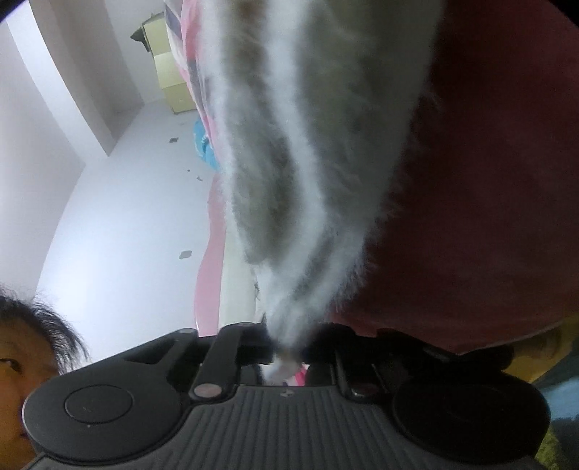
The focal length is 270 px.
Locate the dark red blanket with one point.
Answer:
(489, 181)

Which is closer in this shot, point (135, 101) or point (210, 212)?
point (210, 212)

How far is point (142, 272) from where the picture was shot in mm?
1385

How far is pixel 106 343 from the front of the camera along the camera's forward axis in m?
1.224

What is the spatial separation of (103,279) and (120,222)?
397 millimetres

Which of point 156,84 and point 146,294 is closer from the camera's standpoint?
point 146,294

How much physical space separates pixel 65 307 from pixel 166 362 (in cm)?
196.6

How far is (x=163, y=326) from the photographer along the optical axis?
1.244 m

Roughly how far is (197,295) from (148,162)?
1161 mm

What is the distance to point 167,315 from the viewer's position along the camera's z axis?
126.8 cm

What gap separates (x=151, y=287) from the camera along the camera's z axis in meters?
1.342

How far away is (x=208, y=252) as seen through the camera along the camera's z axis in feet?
4.442

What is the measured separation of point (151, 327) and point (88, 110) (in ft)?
6.374

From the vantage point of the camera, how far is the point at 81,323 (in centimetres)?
127.8

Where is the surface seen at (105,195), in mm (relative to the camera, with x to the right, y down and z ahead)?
(-1363, -384, 1675)

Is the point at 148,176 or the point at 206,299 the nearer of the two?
the point at 206,299

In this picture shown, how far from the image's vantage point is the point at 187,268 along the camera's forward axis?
53.78 inches

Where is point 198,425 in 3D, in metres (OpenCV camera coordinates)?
(-0.017, 0.035, 0.042)
